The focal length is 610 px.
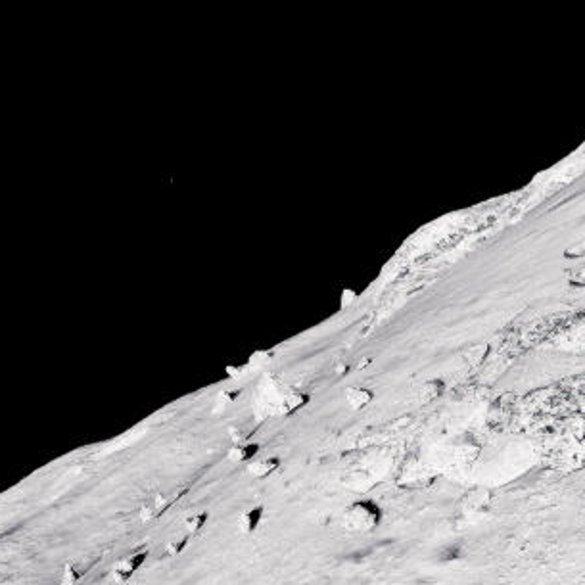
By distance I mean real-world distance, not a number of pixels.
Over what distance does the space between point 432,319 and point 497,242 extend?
484 cm

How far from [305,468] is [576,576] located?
6.23 metres

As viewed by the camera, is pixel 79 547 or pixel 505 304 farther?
pixel 79 547

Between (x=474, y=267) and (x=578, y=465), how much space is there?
10.3 metres

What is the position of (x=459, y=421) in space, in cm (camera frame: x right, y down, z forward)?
(218, 177, 895)

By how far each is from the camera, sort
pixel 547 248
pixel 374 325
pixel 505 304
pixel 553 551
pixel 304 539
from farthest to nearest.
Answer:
pixel 374 325 → pixel 547 248 → pixel 505 304 → pixel 304 539 → pixel 553 551

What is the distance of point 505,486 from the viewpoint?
7890 mm

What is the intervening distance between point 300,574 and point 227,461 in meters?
7.83

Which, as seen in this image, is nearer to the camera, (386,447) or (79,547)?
(386,447)

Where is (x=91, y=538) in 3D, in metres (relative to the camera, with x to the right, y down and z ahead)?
(-20.67, 24.99, 60.06)

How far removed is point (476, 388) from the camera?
954 centimetres

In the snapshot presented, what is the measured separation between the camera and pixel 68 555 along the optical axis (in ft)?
191

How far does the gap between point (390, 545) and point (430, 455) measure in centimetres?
128

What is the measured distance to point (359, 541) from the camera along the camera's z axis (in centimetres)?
865

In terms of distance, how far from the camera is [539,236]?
15.8 metres

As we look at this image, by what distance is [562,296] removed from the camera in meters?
11.8

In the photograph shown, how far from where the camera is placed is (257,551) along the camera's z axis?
10.2 metres

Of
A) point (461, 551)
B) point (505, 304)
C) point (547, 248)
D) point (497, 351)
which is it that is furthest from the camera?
point (547, 248)

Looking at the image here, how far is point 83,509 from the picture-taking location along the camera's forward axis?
72.9 m

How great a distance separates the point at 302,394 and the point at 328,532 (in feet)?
27.2

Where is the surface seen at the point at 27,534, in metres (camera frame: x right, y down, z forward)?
(-33.98, 30.97, 74.22)

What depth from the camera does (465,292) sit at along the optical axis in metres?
15.5

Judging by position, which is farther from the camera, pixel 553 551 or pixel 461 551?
pixel 461 551
